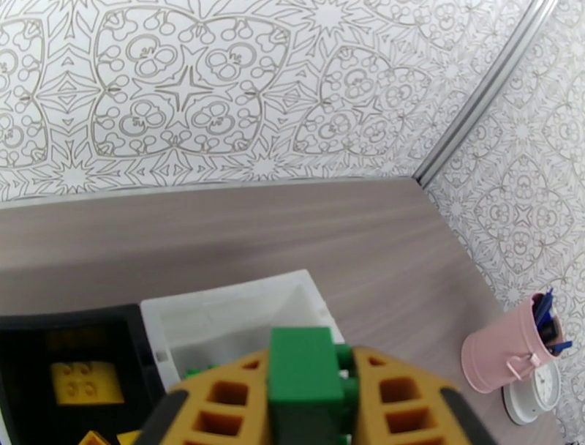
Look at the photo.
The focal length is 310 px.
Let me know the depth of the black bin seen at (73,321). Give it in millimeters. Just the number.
123
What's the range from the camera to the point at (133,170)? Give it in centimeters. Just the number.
30.0
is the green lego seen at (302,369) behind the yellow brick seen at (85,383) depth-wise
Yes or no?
No
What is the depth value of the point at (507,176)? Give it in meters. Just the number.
0.458
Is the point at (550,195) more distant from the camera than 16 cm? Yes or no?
Yes
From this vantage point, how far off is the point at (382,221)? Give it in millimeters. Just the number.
428
